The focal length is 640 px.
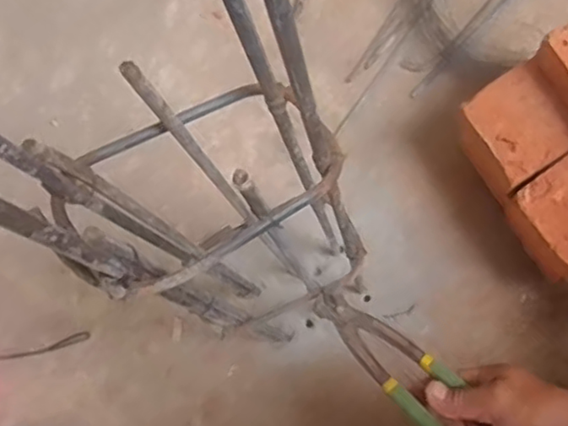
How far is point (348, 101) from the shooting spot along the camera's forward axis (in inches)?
32.23

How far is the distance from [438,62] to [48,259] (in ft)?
1.77

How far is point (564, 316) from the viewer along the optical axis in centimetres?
70.8

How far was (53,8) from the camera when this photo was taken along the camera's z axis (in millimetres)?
894

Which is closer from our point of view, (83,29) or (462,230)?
(462,230)

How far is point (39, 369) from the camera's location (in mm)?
785

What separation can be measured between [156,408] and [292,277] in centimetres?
21.6

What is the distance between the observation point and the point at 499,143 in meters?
0.62

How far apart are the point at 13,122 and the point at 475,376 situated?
684mm

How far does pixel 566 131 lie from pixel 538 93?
49 millimetres

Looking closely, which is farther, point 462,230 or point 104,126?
point 104,126

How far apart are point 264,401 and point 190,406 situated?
0.09 metres

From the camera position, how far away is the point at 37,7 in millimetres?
906

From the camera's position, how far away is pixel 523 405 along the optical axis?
439 millimetres

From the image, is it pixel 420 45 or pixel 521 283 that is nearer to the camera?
pixel 521 283

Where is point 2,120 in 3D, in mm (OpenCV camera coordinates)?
(-361, -122, 891)

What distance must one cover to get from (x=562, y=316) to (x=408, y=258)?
0.637 ft

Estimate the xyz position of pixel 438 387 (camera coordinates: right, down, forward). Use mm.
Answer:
(119, 133, 473)

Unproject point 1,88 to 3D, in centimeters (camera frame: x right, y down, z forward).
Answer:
(-37.0, -16.7, 91.0)

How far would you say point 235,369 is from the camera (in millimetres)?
741

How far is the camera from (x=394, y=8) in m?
0.83
